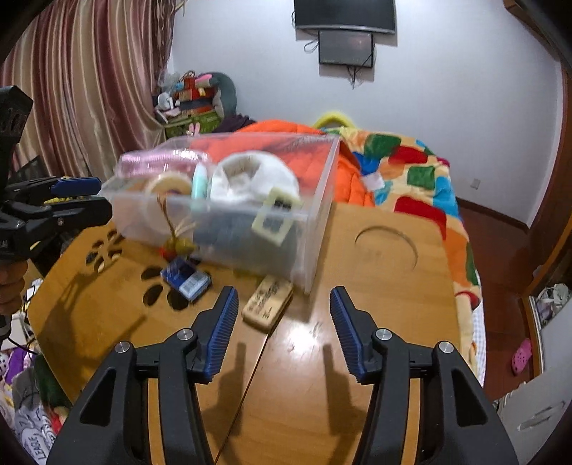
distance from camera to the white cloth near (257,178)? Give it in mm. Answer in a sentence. The z-distance from the camera to the white cloth near (257,178) is 173 mm.
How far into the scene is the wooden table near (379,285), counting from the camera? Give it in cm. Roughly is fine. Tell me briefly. The wooden table near (379,285) sits 18 cm from the camera.
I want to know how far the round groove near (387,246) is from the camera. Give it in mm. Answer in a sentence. The z-distance from the camera to the round groove near (387,246) is 212 mm.
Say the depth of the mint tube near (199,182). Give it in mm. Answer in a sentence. In this image, the depth of the mint tube near (199,182) is roughly 207 mm.
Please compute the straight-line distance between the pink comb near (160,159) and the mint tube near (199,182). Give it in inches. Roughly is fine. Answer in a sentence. Between the pink comb near (160,159) and the mint tube near (199,182), the distance is 2 in.
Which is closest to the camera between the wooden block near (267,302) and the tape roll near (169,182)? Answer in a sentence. From the camera's viewpoint, the closer of the wooden block near (267,302) and the tape roll near (169,182) is the wooden block.
